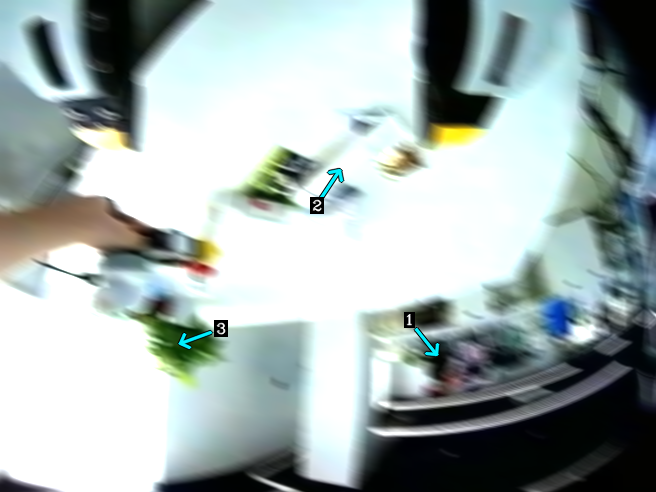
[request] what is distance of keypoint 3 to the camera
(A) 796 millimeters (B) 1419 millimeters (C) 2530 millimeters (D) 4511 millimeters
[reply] A
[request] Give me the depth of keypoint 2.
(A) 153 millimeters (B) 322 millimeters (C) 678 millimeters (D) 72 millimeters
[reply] B
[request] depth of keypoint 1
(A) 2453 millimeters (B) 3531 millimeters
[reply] B
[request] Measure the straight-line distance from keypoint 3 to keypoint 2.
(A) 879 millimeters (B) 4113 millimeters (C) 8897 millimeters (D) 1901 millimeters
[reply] A
